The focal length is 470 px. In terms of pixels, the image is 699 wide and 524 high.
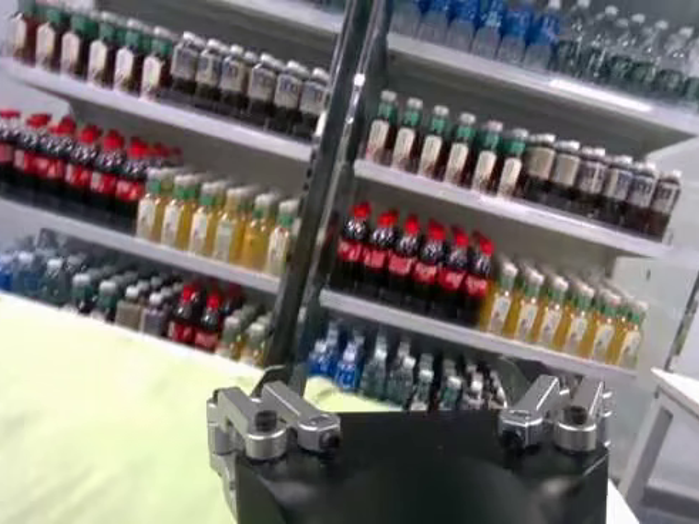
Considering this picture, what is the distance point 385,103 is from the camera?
43.28 inches

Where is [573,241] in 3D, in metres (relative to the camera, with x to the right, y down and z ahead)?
(0.613, -0.057, 1.239)

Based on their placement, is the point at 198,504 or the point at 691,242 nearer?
the point at 198,504

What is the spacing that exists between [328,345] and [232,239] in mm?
311

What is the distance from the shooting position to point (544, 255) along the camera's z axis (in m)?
1.249

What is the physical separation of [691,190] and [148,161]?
4.540 ft

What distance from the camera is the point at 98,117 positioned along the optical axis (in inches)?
49.42

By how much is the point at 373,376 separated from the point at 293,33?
0.851 m

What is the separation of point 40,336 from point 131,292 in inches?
23.44

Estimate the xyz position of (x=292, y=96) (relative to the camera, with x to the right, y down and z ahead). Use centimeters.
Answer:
(-12.3, -36.6, 106.1)

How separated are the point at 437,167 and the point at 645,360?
80.6cm

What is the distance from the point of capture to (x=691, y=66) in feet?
3.562

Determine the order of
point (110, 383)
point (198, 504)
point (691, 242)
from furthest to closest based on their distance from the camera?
point (691, 242) → point (110, 383) → point (198, 504)

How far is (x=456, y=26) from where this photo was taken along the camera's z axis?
1.047 m

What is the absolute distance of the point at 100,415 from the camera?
36.3 cm

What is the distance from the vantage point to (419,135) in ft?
3.556

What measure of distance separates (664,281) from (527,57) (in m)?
0.715

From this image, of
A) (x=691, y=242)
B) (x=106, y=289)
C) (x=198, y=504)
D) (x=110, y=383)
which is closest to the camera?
(x=198, y=504)

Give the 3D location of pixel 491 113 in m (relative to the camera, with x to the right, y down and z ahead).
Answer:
(0.374, -0.389, 1.208)

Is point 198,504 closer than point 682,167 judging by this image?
Yes

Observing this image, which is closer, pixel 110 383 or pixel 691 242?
pixel 110 383

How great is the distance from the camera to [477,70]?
1049mm

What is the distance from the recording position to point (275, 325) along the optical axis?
3.270 feet
